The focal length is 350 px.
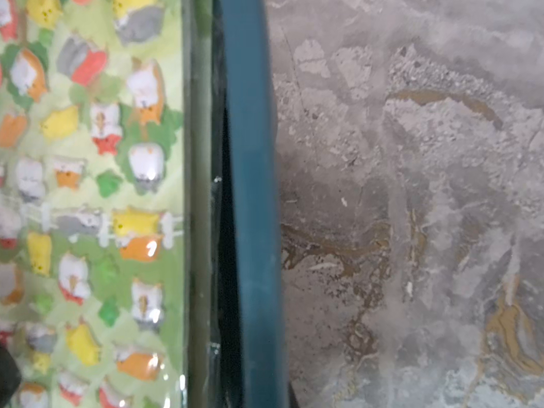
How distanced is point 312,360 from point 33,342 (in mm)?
93

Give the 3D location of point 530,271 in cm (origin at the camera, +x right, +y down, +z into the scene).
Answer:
(9.0, 2.2, 12.0)

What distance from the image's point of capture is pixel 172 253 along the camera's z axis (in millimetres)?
81

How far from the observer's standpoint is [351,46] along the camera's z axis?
137mm

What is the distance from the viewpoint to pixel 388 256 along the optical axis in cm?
13.1

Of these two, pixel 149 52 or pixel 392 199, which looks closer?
pixel 149 52

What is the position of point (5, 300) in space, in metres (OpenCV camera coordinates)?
(-0.075, 0.025, 0.098)

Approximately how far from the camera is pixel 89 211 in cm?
8.5

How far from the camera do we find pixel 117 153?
0.082m

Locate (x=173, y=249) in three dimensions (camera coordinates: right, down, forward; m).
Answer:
(-0.023, 0.010, 0.080)

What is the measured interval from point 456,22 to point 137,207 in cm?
12.7

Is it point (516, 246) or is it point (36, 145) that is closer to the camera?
point (36, 145)

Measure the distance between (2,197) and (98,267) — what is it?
0.035 metres

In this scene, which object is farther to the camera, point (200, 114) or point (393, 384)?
point (393, 384)

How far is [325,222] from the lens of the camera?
0.137 meters

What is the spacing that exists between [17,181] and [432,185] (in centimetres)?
13.2

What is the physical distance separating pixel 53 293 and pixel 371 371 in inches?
4.30

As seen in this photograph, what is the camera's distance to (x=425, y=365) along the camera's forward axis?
12.7 cm

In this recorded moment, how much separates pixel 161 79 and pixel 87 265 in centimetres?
4.7

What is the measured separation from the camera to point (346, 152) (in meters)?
0.136

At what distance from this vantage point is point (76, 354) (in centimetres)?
9.0
